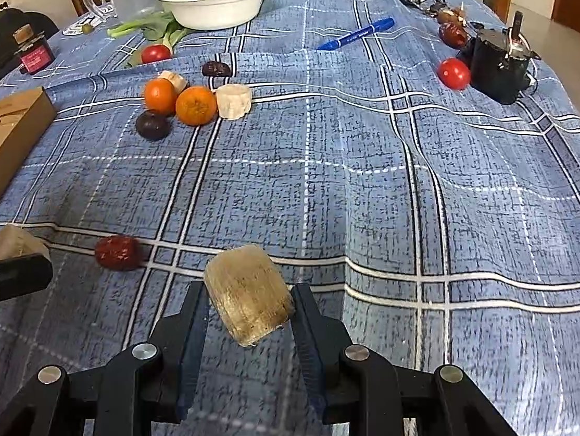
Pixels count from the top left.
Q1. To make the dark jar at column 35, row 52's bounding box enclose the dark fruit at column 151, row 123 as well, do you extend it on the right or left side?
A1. Right.

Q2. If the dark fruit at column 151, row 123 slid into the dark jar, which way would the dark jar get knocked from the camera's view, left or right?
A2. Left.

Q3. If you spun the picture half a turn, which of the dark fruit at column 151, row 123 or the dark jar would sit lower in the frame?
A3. The dark jar.

